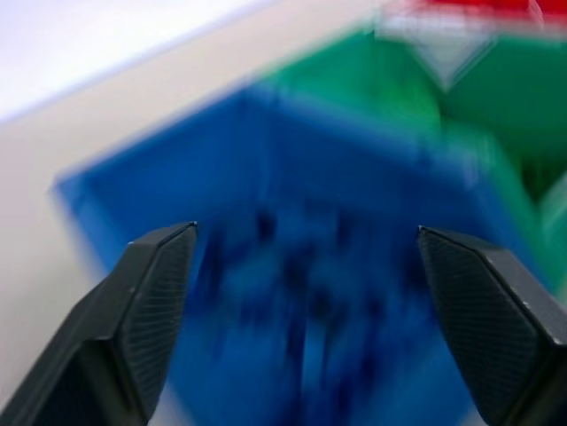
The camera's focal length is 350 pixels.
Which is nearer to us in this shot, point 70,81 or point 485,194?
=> Point 485,194
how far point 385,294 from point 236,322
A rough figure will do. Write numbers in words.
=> Eight centimetres
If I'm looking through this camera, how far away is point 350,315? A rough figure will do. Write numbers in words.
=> Seventeen centimetres
